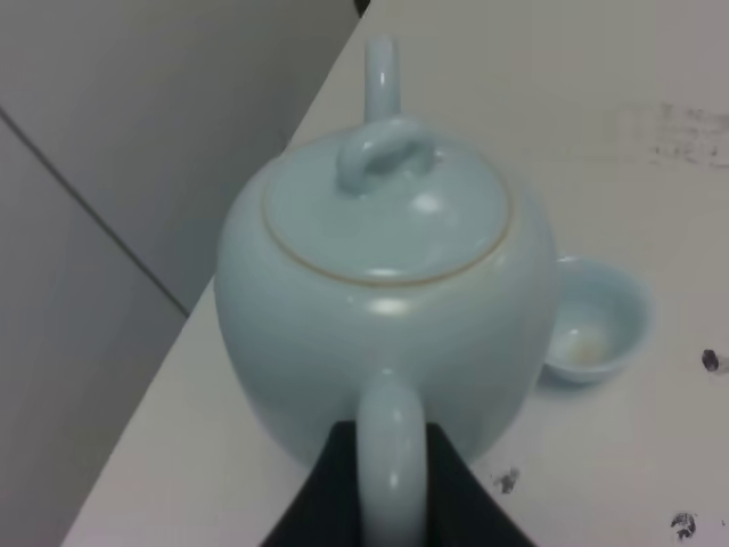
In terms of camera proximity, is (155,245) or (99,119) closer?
(99,119)

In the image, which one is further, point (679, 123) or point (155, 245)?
point (155, 245)

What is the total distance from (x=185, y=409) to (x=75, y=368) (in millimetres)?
192

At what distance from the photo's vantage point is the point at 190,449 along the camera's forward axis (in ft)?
1.16

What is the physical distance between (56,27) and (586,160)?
0.35 meters

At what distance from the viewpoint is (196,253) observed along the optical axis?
0.61m

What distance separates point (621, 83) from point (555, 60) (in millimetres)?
48

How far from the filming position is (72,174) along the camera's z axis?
488 mm

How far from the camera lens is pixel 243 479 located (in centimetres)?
33.8

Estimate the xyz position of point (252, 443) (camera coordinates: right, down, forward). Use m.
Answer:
(-0.059, 0.083, 0.348)

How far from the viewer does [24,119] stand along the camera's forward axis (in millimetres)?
450

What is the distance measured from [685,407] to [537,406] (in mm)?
63

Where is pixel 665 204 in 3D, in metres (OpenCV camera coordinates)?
(0.158, -0.040, 0.374)

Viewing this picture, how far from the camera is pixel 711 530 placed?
0.28 m

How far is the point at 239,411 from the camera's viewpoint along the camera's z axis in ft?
1.18

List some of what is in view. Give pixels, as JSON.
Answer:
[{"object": "teapot", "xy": [387, 296]}]

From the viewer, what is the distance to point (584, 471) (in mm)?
303

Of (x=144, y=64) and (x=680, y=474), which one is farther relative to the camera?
(x=144, y=64)
